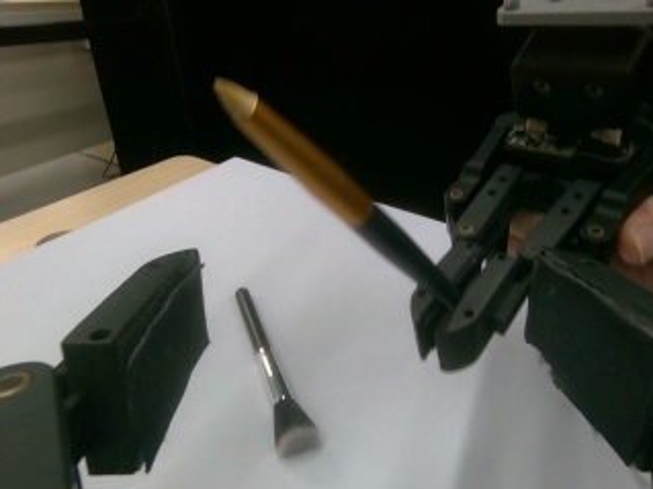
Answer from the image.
I'm trying to figure out if the point at (209, 352) or the point at (324, 123) is closer to the camera. Which?
The point at (209, 352).

Range to the point at (322, 357)?
12.6 in.

What is the distance between the point at (324, 123) and the point at (209, 352), measured point to point?
36.8 in.

Which one is more distant from the lens: the point at (193, 451) or the point at (35, 156)?
The point at (35, 156).

How far does the camera sit from the point at (218, 369)?
11.9 in.

